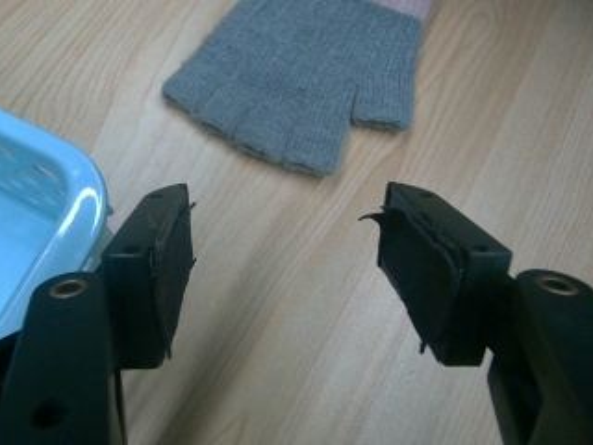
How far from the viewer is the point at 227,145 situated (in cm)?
19.2

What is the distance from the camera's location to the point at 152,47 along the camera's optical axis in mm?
204

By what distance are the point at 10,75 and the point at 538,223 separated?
0.268m

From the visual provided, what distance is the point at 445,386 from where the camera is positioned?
0.171 meters

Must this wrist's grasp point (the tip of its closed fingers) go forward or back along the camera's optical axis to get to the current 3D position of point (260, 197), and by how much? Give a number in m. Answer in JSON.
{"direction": "forward", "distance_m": 0.077}

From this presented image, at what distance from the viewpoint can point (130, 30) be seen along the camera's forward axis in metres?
0.206

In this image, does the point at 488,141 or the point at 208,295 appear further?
the point at 488,141

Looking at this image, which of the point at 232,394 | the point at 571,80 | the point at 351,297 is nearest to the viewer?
the point at 232,394

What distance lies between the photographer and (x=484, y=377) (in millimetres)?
174

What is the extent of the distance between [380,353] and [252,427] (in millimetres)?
60

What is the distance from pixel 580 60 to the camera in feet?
0.786

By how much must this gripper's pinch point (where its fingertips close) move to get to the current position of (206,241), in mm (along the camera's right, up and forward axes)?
(-34, -13, 67)

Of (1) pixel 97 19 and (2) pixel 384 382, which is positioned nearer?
(2) pixel 384 382

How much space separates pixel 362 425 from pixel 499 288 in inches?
4.17

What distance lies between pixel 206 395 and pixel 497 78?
0.217 meters

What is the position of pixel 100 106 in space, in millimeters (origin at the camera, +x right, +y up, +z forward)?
(-96, 57, 189)

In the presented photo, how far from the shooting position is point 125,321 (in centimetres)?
7.6

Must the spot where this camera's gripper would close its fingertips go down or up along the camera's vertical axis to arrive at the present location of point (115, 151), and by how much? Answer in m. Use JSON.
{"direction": "up", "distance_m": 0.029}

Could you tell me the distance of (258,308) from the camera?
16.9 cm

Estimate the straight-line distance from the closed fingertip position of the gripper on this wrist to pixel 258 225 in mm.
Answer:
74

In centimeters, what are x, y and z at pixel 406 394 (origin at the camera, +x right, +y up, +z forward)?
(4.4, -7.0, 16.7)

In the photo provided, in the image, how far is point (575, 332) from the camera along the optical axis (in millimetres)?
64

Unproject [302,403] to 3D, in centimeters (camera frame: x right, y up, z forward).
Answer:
(0.2, -7.2, 16.0)

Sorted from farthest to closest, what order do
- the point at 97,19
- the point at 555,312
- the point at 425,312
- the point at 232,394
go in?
the point at 97,19
the point at 232,394
the point at 425,312
the point at 555,312

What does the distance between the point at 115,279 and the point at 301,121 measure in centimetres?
14.1

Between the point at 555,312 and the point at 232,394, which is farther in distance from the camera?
the point at 232,394

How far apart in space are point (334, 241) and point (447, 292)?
0.337 ft
